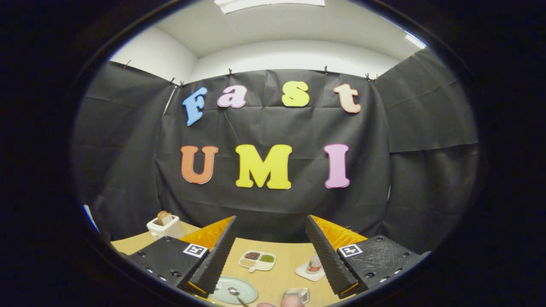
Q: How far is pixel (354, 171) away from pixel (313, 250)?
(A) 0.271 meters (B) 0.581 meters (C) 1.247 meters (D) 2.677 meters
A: B
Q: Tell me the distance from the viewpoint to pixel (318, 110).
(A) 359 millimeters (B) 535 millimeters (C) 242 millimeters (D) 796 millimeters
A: D
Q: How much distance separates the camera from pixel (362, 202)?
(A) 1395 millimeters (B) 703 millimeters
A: B
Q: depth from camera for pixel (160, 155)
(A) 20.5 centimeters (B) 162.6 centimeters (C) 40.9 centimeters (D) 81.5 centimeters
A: D
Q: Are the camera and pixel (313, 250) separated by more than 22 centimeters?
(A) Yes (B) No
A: A
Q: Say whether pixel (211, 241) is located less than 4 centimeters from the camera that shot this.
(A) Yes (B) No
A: B
